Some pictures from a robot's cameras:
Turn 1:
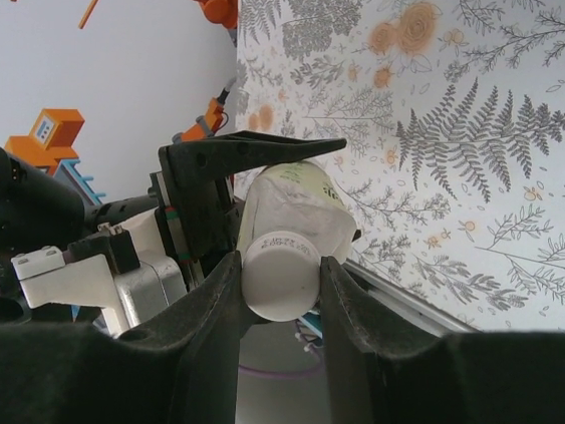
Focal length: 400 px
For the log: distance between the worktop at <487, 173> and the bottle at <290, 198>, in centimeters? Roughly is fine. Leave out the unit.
23
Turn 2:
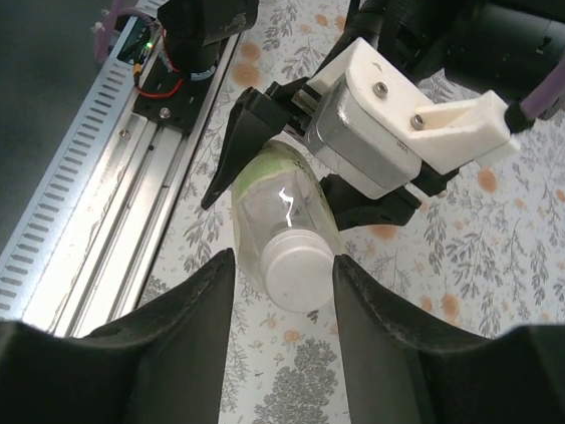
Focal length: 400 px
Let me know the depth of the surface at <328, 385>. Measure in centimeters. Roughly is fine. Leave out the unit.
43
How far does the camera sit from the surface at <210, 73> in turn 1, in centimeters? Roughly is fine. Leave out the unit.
71
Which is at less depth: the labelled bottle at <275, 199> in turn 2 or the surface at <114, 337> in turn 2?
surface at <114, 337> in turn 2
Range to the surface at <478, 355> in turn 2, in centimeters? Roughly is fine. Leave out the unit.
4
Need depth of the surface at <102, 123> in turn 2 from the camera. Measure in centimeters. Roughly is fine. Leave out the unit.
44
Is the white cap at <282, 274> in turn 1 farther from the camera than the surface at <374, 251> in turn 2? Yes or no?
No
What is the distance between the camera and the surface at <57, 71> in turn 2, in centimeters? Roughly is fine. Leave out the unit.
44
